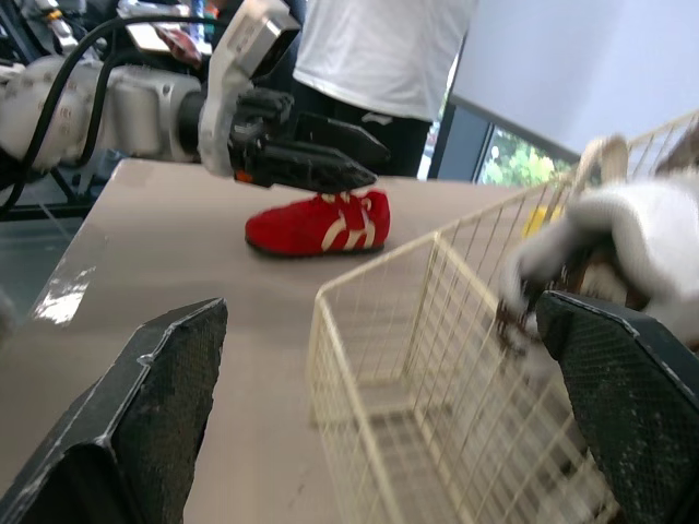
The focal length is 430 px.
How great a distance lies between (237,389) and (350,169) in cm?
17.0

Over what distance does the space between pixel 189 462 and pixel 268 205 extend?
1.583 feet

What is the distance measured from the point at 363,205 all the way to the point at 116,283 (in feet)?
0.80

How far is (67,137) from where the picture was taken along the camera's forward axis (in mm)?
279

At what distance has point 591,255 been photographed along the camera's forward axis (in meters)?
0.14

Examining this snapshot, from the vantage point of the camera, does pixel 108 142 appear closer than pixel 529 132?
Yes

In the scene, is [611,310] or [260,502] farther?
[260,502]

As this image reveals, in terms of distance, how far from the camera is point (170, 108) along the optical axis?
29.4cm

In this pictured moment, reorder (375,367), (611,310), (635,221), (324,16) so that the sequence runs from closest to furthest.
(611,310) → (635,221) → (375,367) → (324,16)

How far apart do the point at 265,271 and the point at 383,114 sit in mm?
631

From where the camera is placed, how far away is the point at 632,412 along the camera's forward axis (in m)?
0.07

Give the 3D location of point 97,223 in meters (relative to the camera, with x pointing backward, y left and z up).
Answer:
(-0.452, 0.270, 0.044)

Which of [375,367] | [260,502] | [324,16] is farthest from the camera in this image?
[324,16]

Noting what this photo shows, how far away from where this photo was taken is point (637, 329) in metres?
0.07

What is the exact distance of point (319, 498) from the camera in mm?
240

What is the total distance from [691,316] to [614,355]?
5.7cm

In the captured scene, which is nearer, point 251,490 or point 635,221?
point 635,221

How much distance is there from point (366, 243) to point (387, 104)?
1.884 ft

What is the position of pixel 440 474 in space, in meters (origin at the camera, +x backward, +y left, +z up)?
(-0.257, -0.055, -0.128)

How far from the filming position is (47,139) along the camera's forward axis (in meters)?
0.27

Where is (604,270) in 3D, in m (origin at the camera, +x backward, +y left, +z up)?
(-0.134, -0.081, -0.002)

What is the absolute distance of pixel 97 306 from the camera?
345 mm

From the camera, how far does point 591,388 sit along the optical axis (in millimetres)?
82
